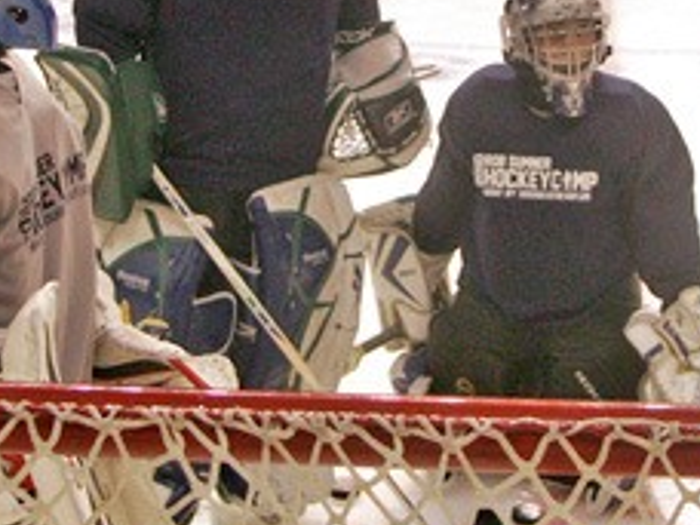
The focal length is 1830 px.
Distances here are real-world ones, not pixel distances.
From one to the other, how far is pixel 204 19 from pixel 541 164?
1.77ft

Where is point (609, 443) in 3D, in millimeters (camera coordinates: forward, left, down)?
(1210, -172, 121)

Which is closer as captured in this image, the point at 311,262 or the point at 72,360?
the point at 72,360

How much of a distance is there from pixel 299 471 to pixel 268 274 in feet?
4.78

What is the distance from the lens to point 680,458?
3.97 ft

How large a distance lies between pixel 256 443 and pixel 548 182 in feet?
5.06

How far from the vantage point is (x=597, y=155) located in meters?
2.73

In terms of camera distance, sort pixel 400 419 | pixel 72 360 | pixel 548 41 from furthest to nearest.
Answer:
pixel 548 41 → pixel 72 360 → pixel 400 419

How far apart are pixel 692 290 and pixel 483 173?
0.36m

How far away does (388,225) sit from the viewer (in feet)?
9.89

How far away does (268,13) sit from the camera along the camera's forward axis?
9.03ft

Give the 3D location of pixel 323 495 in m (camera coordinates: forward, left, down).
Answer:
(1.43, 0.02, 0.18)

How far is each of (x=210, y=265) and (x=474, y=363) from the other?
1.41 feet

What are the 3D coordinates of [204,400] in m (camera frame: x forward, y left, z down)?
(1.28, 0.10, 0.10)

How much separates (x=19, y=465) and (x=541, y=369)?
1542mm

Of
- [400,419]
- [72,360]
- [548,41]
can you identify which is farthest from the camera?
[548,41]

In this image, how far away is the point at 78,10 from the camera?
9.03 feet

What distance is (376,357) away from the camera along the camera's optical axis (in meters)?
3.53

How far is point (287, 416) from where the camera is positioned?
127 centimetres

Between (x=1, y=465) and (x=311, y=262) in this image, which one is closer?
(x=1, y=465)

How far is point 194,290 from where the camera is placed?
279 cm

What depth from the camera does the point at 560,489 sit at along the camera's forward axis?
4.84 feet

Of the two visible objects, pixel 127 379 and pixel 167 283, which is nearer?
pixel 127 379
